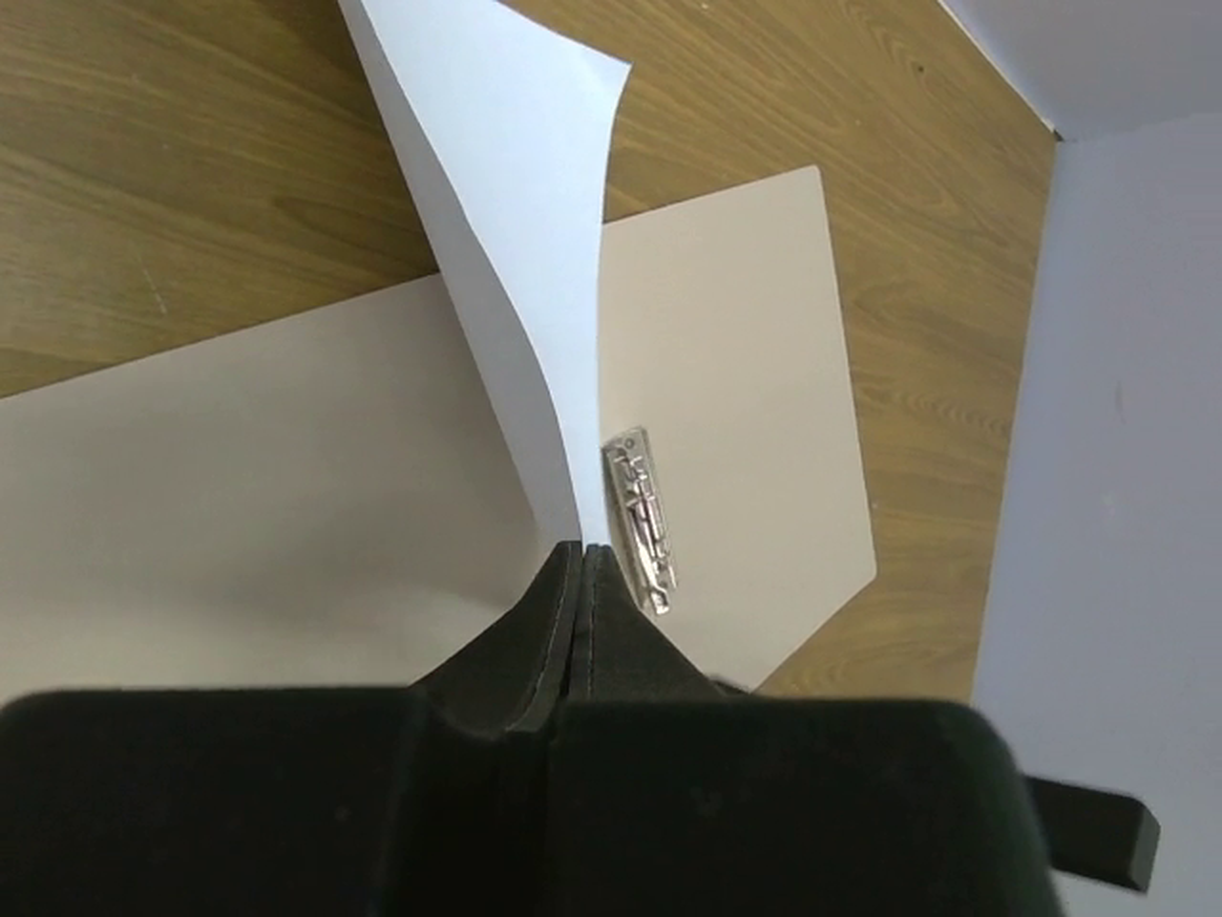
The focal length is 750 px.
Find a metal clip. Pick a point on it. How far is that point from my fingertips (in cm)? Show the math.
Where the fingertips would meet: at (583, 562), depth ~ 14.9 cm
Metal clip: at (625, 453), depth ~ 39.2 cm
Forward = object depth - fingertip depth = 39.2 - 14.9 = 24.3 cm
Right of the fingertips ~ 1.1 cm
Down from the fingertips ~ -2.6 cm
Total distance = sqrt(forward**2 + right**2 + down**2) = sqrt(24.3**2 + 1.1**2 + (-2.6)**2) = 24.5 cm
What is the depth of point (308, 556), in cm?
29.3
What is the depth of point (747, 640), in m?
0.48
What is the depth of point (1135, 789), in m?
0.67
